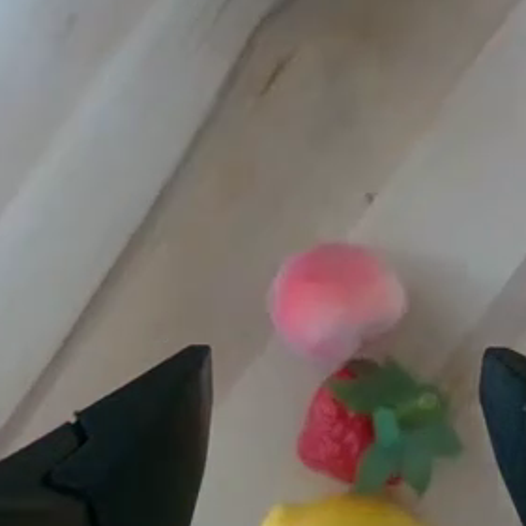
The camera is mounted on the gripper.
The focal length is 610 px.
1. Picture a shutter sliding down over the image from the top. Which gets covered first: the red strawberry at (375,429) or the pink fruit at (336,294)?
The pink fruit.
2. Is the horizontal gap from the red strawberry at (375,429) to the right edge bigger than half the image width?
No.
